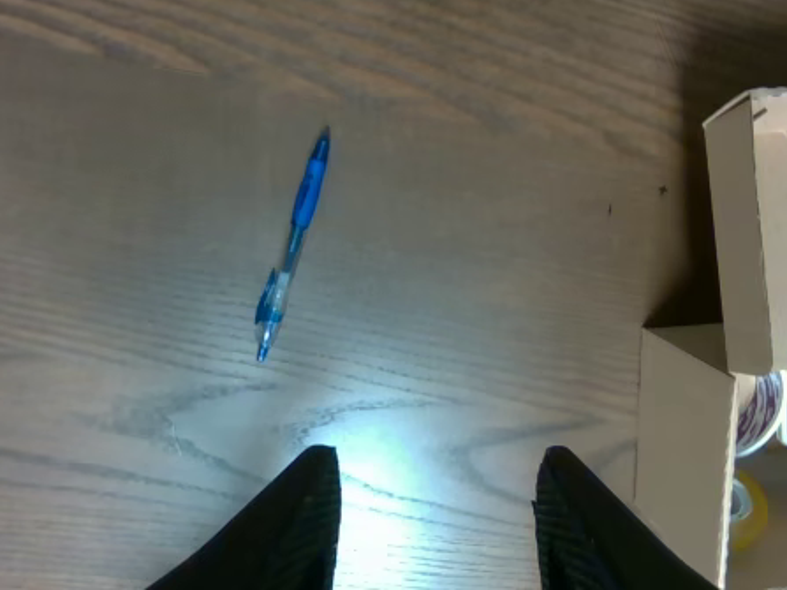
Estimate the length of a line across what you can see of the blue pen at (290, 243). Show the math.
Physical size ≈ 14.7 cm
Edges: (257, 357), (324, 129)
Size in pixels = √((324 - 257)² + (357 - 129)²) = 238 px
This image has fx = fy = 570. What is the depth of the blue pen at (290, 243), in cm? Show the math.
Distance = focal length × physical size / size in pixels = 570 × 14.7 / 238 = 35.2 cm
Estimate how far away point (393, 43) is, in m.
0.34
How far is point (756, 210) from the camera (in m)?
0.28
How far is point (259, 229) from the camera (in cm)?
34.7
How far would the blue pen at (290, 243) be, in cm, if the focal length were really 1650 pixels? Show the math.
Distance = focal length × physical size / size in pixels = 1650 × 14.7 / 238 = 101.9 cm
